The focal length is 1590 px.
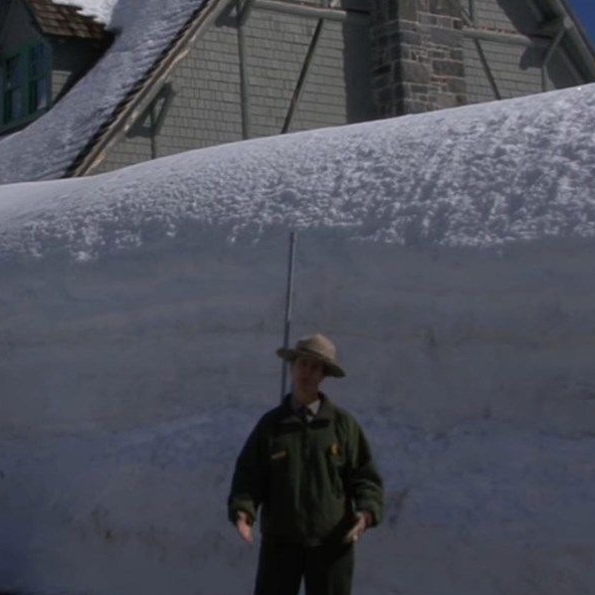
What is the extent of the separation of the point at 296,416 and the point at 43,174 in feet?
36.6

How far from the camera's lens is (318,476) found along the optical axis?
19.8 feet

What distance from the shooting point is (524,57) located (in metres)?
20.1

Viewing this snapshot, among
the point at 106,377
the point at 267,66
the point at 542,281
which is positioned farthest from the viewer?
the point at 267,66

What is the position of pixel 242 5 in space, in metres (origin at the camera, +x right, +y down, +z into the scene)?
(-0.62, -3.33, 18.14)

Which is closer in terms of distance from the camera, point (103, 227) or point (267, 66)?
point (103, 227)

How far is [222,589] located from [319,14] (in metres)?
11.8

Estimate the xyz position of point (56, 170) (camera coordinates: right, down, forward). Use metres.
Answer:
(-2.52, -1.33, 16.67)

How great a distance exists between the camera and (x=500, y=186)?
7.57 meters

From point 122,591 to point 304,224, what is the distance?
2.18m

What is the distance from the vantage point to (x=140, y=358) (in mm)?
8891

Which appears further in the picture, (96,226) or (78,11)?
(78,11)

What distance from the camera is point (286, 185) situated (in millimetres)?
8557

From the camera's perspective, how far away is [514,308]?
7244 mm

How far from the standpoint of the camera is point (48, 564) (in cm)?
900

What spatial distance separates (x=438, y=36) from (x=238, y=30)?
7.63 feet

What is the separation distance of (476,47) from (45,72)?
5265 mm

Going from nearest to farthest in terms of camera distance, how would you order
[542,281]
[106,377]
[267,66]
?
[542,281] < [106,377] < [267,66]

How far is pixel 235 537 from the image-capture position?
7895mm

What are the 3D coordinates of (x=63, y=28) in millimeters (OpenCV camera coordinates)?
(-2717, -3126, 18517)

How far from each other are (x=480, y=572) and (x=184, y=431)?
6.86 feet

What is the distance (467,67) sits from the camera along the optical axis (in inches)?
767

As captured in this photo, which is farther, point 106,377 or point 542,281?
point 106,377
